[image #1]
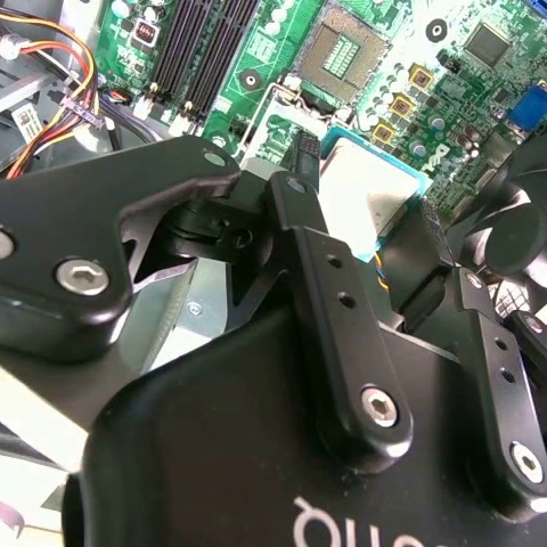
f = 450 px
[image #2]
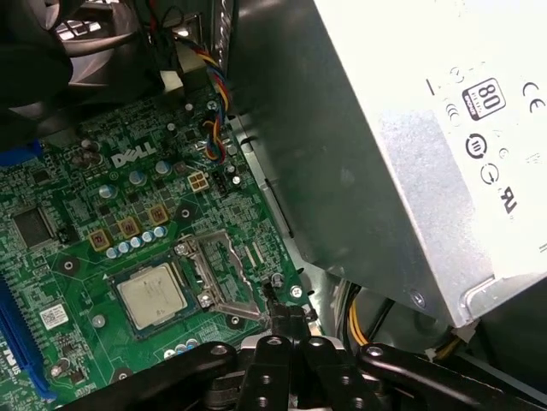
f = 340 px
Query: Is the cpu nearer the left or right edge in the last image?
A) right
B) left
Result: B
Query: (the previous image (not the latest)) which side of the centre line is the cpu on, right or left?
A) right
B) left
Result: A
